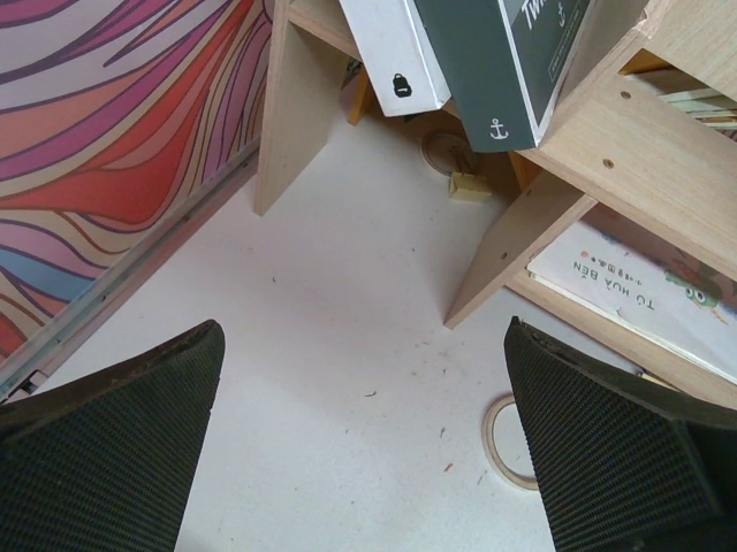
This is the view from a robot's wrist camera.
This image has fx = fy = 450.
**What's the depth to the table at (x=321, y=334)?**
46.5 centimeters.

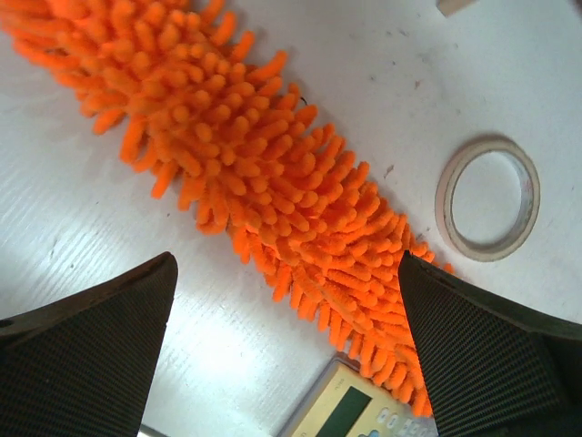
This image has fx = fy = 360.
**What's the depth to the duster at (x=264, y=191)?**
18.1 centimeters.

